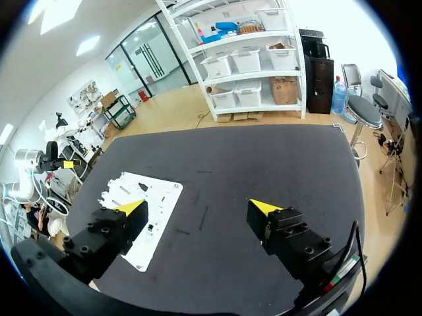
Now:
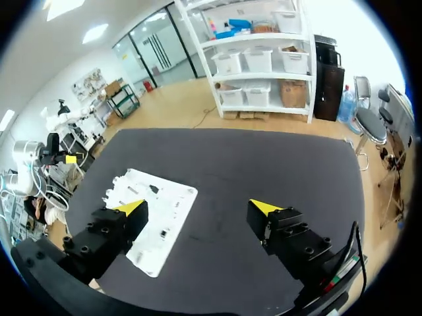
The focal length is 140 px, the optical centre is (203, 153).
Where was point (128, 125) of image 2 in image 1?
[125, 134]
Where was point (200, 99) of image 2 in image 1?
[194, 104]
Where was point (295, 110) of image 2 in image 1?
[288, 107]
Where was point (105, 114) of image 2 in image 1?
[103, 126]
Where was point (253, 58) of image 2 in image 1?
[241, 59]
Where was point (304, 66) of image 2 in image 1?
[292, 62]
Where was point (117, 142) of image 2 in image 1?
[113, 149]
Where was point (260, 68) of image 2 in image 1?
[249, 68]
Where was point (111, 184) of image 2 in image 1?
[106, 187]
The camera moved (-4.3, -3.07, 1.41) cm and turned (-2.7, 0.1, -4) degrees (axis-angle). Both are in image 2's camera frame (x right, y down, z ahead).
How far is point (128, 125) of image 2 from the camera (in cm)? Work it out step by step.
Match in image 1: (125, 134)
Lens distortion: too large to triangulate
Depth by eye ≈ 257.2 cm
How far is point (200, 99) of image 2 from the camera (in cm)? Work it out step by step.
Match in image 1: (194, 104)
Lens distortion: small
Corrected for the turn = (194, 104) rotated by (2.7, -0.1, 4) degrees = (197, 96)
Disparity in x = 197 − 200 = -3 px, too small to triangulate
Depth by eye ≈ 218.4 cm
